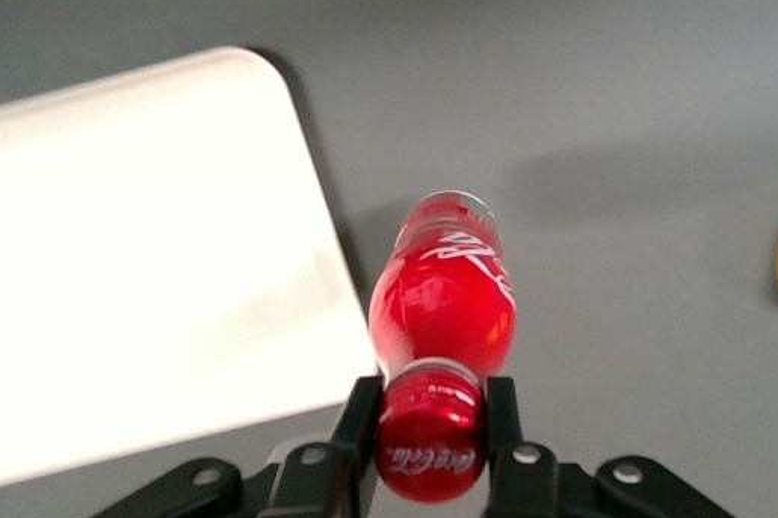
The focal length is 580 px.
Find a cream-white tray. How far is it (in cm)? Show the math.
Location: (138, 255)
Edge pixels: (89, 85), (177, 440)
Size in the image = sqrt((177 - 89)**2 + (440 - 85)**2) = 366 px
True size ~ 27.0 cm
Depth = focal length * true size / size in the image = 580 * 27.0 / 366 = 42.8 cm
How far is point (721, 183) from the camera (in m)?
0.420
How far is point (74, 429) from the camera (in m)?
0.443
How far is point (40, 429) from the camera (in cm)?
44.1
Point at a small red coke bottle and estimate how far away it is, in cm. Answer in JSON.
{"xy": [443, 301], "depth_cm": 18.1}
